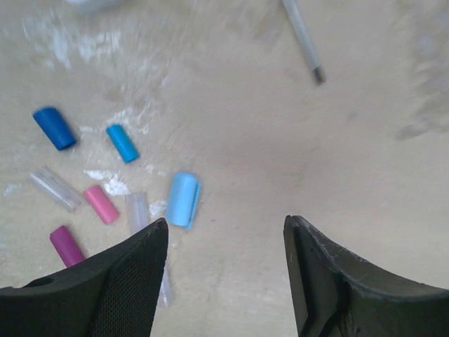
If I wanted my jaws lined up with the light blue cap seen at [186, 186], how far would I slide sideways in m?
left 0.039

